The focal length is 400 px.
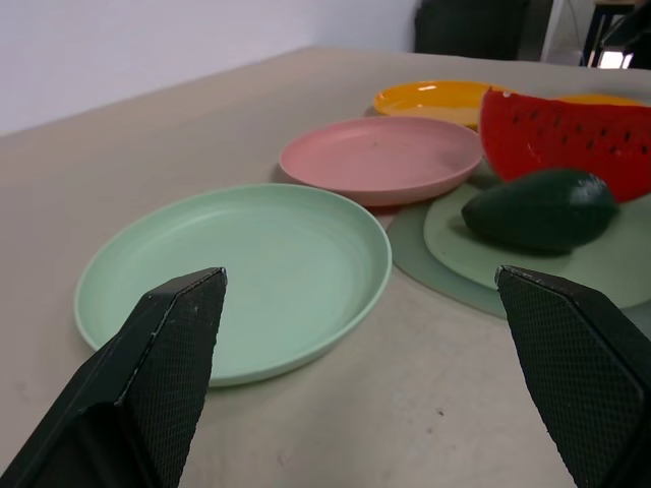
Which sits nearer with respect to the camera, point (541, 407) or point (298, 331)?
point (541, 407)

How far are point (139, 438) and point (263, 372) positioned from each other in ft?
0.421

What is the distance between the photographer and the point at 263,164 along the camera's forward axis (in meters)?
0.410

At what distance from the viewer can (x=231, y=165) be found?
0.415m

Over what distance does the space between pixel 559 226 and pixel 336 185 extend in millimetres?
175

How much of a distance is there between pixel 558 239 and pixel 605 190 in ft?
0.128

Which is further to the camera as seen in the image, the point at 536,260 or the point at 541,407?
the point at 536,260

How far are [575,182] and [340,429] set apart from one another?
0.197 m

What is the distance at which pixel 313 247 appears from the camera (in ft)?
0.921

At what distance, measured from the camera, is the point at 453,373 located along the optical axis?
0.636ft

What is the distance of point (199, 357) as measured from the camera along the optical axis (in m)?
0.084

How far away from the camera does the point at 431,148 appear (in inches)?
15.59

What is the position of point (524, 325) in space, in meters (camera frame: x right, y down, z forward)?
(0.045, 0.018, 0.090)

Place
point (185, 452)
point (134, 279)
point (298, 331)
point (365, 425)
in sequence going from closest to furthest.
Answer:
point (185, 452), point (365, 425), point (298, 331), point (134, 279)

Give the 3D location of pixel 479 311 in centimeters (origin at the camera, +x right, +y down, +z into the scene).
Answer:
(8.7, 3.7, 22.6)

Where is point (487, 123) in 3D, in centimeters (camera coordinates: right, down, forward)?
(13.3, -10.2, 32.9)

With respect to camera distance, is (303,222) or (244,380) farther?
(303,222)

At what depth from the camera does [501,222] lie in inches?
10.17

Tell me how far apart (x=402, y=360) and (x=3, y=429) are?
18.9 cm

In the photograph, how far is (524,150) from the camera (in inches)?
12.36

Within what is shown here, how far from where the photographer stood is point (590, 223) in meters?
0.239

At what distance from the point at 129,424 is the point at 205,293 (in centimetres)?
3.5

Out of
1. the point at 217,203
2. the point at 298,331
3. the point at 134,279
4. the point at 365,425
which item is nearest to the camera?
the point at 365,425
